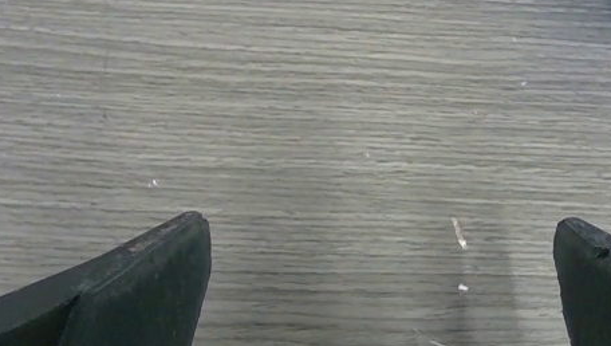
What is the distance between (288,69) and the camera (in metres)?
0.209

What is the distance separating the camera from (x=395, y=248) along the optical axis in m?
0.184

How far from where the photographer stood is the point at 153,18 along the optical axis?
0.716ft

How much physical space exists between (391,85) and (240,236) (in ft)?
0.244

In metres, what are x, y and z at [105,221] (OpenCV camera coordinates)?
(-0.061, 0.015, 0.192)

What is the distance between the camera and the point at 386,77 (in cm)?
20.6

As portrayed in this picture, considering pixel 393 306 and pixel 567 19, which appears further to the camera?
pixel 567 19

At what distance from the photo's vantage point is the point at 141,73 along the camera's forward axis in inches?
8.27

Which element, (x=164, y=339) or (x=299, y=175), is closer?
(x=164, y=339)

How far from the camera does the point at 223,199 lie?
193 mm

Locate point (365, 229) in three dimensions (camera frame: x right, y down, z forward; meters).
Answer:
(0.020, 0.018, 0.187)

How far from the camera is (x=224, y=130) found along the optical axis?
0.660 feet

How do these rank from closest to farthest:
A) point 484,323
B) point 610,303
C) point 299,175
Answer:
point 610,303 → point 484,323 → point 299,175

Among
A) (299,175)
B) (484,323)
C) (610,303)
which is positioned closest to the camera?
(610,303)

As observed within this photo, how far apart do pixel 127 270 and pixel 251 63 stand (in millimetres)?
115

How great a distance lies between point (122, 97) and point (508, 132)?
0.134 m

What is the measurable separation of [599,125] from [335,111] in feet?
0.314

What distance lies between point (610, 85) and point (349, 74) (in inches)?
3.85

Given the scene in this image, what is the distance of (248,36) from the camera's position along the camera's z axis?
214 millimetres

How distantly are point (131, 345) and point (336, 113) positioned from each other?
4.45 inches

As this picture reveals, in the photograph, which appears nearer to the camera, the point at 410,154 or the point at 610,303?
the point at 610,303

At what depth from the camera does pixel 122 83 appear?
0.685 feet

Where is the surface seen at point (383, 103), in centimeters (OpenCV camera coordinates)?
(2.8, -2.4, 20.2)
